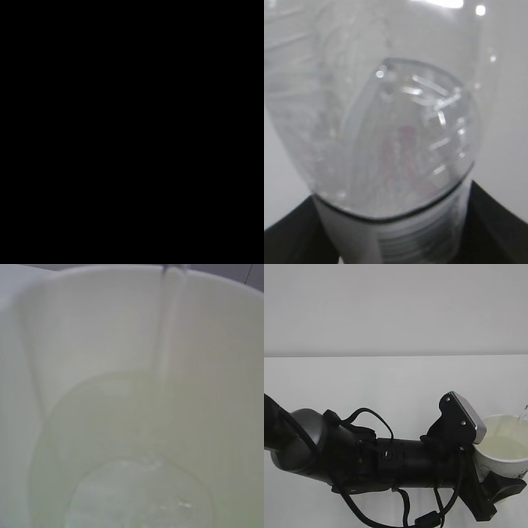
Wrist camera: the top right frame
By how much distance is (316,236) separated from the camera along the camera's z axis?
0.075 meters

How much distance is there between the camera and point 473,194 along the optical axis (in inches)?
3.66

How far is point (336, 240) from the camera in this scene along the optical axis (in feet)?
0.317

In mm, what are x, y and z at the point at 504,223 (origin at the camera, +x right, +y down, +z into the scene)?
(30, 25, 77)

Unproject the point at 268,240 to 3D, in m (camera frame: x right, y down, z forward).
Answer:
(-0.032, 0.027, 0.069)

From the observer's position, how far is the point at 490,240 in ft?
0.229

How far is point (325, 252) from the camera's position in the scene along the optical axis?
0.085 metres

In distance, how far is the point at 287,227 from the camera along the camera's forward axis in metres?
0.076

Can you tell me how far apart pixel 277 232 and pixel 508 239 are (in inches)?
2.33

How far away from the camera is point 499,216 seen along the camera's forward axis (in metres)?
0.080

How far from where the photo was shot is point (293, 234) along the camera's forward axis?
72 millimetres

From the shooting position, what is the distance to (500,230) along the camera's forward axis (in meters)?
0.073

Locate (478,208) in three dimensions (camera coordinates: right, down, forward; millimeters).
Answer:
(25, 24, 84)
